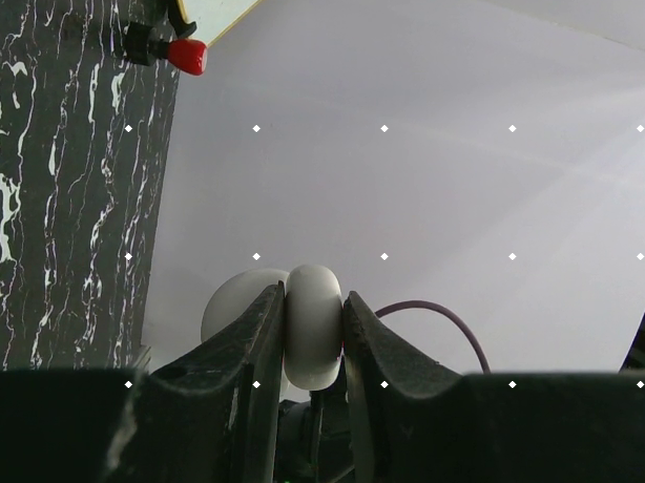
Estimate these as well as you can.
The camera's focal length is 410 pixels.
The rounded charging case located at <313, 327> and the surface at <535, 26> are eighty-one centimetres apart.
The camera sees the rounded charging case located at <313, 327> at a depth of thirteen centimetres.
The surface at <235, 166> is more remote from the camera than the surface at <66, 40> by forty centimetres.
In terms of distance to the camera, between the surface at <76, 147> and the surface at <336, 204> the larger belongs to the surface at <336, 204>.
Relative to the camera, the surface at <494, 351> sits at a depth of eighty centimetres.
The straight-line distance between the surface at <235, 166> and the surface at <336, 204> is nineteen centimetres.
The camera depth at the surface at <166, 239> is seventy-one centimetres.
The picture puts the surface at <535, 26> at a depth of seventy-two centimetres.
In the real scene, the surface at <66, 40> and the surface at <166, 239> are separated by forty-four centimetres, point to point.
